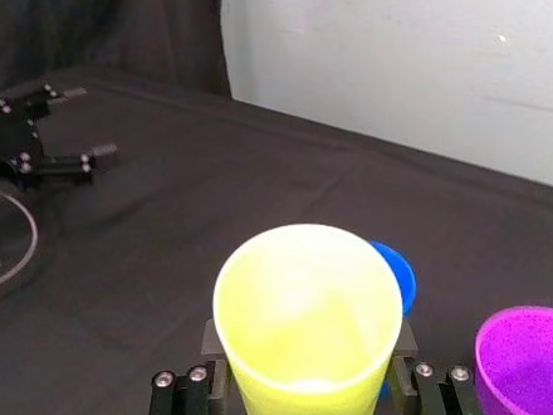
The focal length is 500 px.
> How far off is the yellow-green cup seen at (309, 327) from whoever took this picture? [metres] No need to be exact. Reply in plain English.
The yellow-green cup seen at (309, 327) sits about 0.19 meters away.
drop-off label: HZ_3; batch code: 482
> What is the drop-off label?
The drop-off label is HZ_3.
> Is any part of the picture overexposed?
Yes, the bright yellow area near the bottom is overexposed in places.
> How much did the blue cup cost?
I can't tell the blue cup's price from the photo.
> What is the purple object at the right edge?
It is a cup, partly cut off by the edge of the photo.
